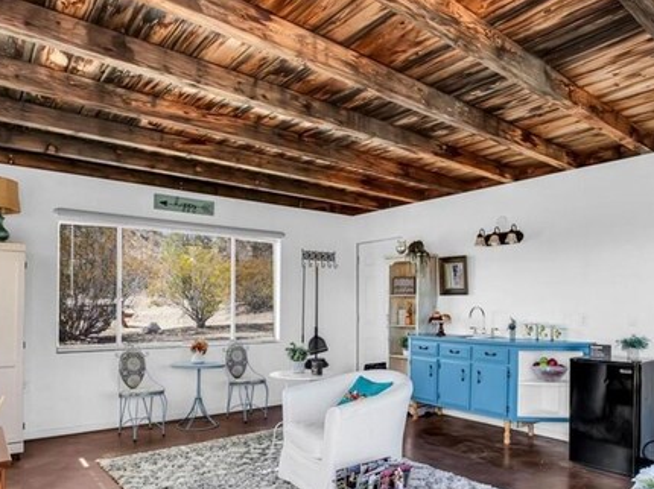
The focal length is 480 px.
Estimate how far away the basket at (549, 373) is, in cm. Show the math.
Edge pixels: (532, 371), (567, 371)
Actual size ~ 33.4 cm
Size in the image = 567 - 532 = 35 px
Distance = focal length * actual size / size in the image = 480 * 33.4 / 35 = 458.1 cm
